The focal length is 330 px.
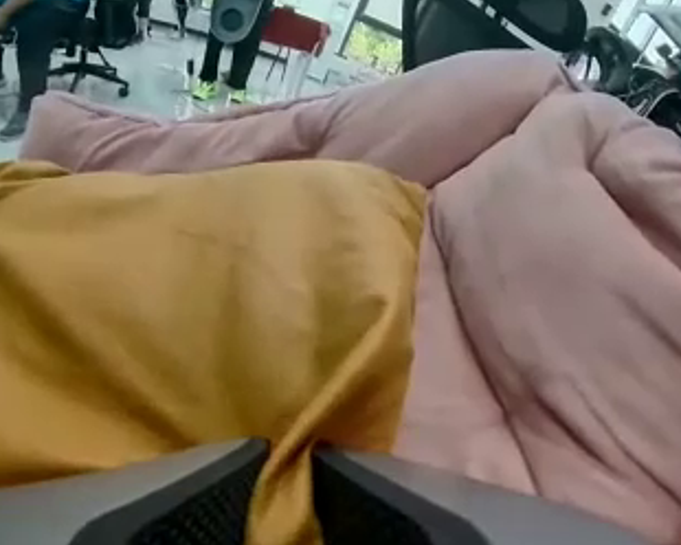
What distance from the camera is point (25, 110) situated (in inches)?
43.46

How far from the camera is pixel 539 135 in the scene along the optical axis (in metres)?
0.261

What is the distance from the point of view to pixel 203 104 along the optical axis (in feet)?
7.012

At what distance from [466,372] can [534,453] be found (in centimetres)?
7.1

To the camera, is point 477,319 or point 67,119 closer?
point 477,319

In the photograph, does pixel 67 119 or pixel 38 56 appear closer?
pixel 67 119

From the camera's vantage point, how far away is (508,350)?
208 mm

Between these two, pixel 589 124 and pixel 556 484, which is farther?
pixel 589 124

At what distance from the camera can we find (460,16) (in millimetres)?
540

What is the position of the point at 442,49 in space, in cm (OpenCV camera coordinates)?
(19.1, -39.7, 53.2)

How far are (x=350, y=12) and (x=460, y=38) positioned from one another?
4.970 metres

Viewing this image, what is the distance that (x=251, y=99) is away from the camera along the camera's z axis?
2.663 metres

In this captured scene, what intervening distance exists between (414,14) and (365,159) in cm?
35.7

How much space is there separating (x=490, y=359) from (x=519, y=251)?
0.077 metres

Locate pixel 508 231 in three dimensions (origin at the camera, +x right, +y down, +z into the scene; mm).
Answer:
(125, -30, 237)

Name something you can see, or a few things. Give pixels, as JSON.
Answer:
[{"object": "pink cushion", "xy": [649, 319]}, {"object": "pillow", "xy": [124, 319]}]

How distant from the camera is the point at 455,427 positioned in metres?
0.198

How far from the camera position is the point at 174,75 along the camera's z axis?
241.1cm
